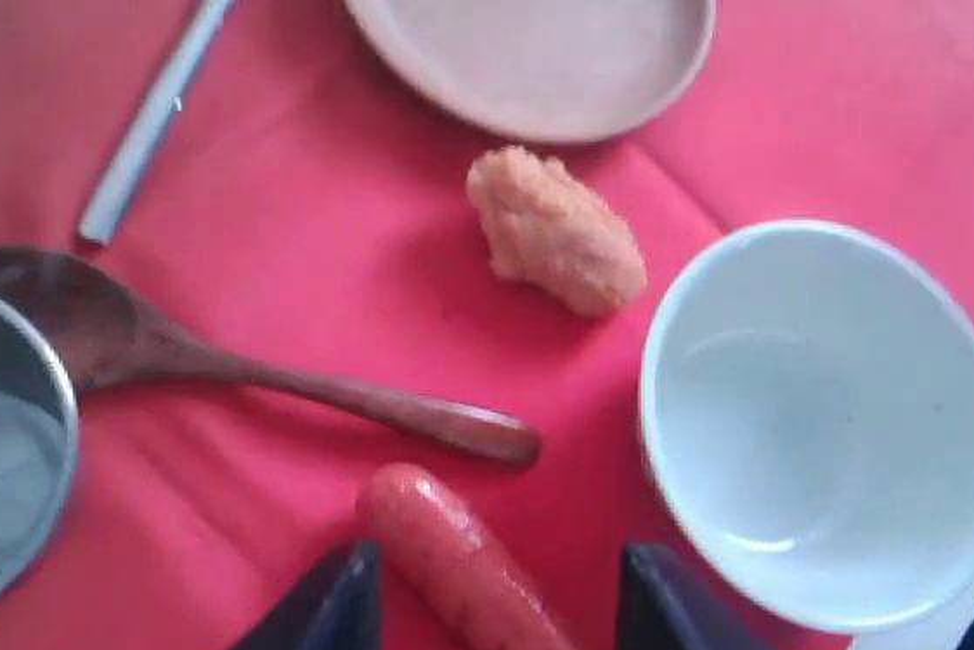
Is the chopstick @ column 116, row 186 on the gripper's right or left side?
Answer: Left
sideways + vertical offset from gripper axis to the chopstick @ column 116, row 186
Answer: Left: 12.0 cm, up: 3.4 cm
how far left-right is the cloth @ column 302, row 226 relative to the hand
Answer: Left: 6.7 cm
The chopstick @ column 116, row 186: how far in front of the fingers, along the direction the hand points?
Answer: 17.1 cm
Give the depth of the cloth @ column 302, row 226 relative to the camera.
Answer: 28.3 cm
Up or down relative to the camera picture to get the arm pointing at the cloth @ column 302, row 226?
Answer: Up
